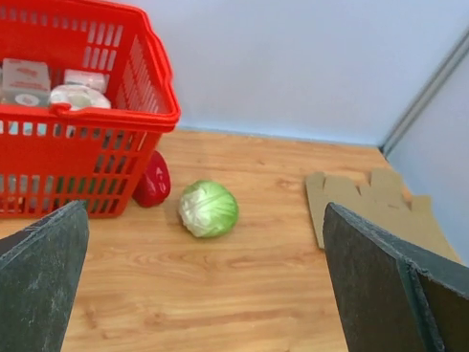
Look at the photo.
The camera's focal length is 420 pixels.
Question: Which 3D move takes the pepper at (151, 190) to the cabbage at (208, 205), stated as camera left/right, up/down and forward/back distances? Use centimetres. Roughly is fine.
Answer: 9 cm to the right, 2 cm down, 3 cm back

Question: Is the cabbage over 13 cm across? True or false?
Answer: false

